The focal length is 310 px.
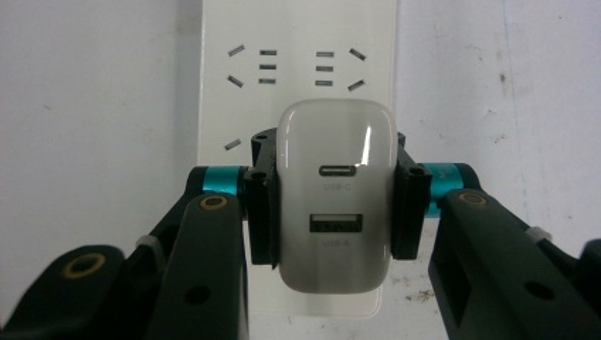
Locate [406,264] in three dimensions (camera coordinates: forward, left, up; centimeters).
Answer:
(16.7, -5.7, -5.1)

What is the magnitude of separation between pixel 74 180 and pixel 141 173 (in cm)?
3.9

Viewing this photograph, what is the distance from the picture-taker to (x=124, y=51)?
16.8cm

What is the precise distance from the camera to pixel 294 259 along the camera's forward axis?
78 mm

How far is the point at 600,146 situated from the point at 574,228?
45 mm

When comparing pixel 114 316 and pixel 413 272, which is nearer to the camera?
pixel 114 316

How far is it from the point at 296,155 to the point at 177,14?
0.457 ft

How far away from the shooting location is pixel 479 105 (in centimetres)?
16.3

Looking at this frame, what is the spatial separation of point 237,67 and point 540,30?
159 millimetres

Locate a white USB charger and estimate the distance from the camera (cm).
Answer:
[338,191], 7.5 cm

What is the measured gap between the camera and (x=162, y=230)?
0.065 meters

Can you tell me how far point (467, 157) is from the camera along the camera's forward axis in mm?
164

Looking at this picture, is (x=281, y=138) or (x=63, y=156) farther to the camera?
(x=63, y=156)

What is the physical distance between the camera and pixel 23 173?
6.78 inches

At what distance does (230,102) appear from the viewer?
13.8cm

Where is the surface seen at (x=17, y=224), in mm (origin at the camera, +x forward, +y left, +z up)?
(173, 160, -31)

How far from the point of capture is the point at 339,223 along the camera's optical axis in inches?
2.97

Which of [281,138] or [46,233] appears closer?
[281,138]
